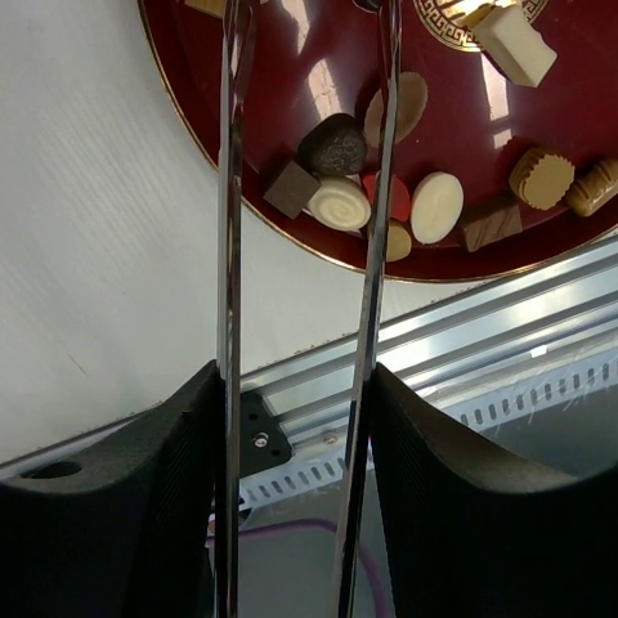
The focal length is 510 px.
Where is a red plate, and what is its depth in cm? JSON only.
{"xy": [590, 112], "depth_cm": 26.3}
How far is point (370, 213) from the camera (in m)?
0.269
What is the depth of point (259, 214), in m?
0.249
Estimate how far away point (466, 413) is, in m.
0.381
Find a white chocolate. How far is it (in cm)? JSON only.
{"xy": [509, 39], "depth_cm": 22.1}
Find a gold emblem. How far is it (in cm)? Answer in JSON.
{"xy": [443, 18], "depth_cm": 23.1}
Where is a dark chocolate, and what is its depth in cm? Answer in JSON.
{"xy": [492, 222], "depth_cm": 27.6}
